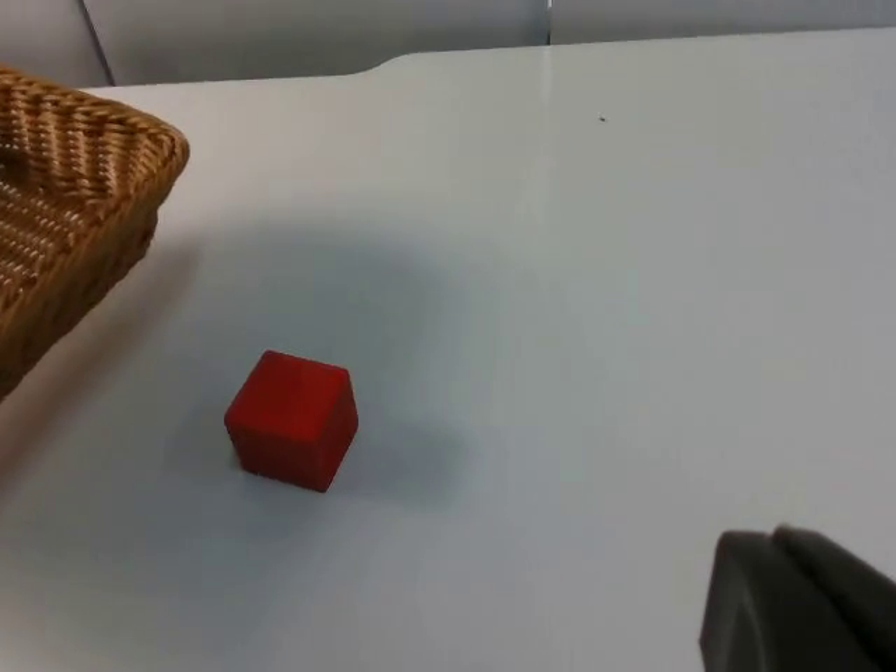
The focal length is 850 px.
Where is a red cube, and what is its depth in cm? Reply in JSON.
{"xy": [290, 420], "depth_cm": 42.7}
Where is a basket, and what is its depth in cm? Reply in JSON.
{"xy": [91, 167], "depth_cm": 52.0}
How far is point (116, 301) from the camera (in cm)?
55.7
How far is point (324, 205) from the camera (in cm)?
61.5
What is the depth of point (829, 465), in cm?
44.9
